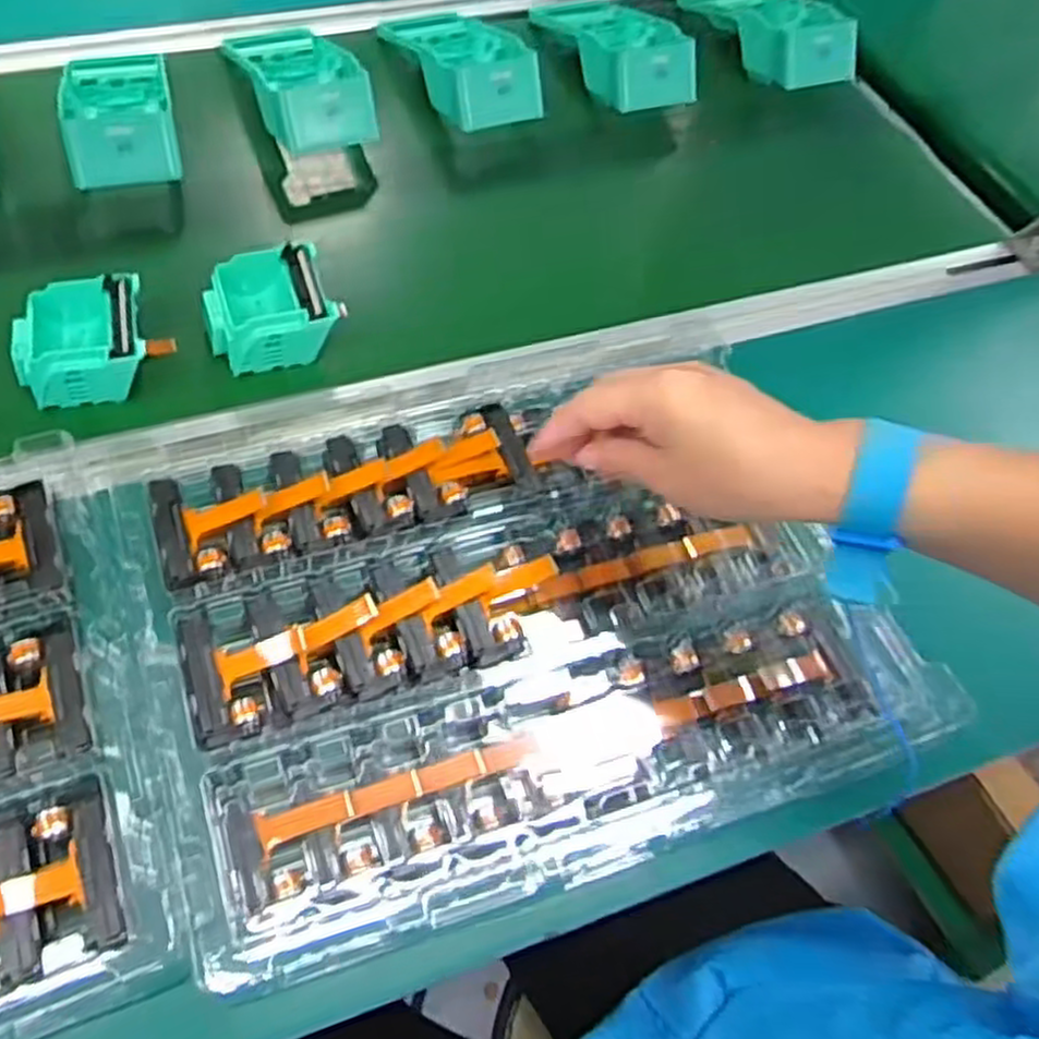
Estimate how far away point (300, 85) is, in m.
0.650
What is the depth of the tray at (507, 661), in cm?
43.1
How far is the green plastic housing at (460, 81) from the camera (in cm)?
70.2
